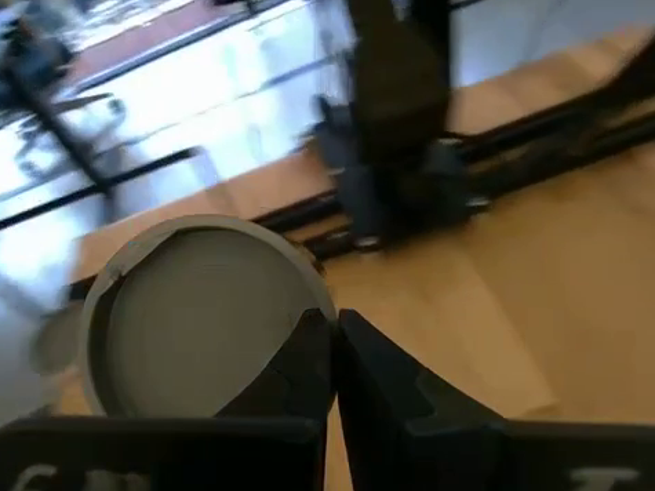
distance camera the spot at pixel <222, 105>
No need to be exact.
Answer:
2.2 metres
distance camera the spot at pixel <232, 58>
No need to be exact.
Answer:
2.5 metres
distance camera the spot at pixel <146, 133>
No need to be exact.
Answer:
2.2 metres
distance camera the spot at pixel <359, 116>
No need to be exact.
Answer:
0.3 metres
